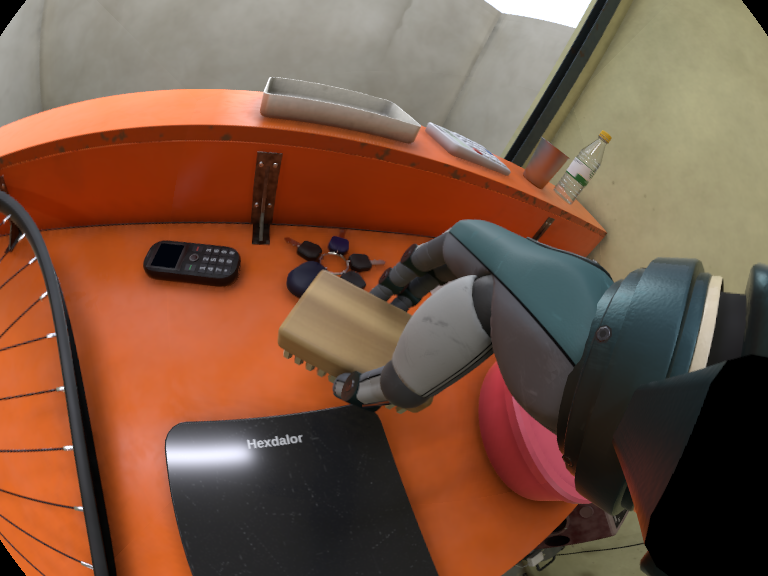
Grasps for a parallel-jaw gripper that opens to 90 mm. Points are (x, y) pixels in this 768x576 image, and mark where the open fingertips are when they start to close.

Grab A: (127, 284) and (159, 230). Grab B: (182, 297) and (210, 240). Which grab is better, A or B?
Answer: B

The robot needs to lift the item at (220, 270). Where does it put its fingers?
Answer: [[180, 296], [204, 240]]

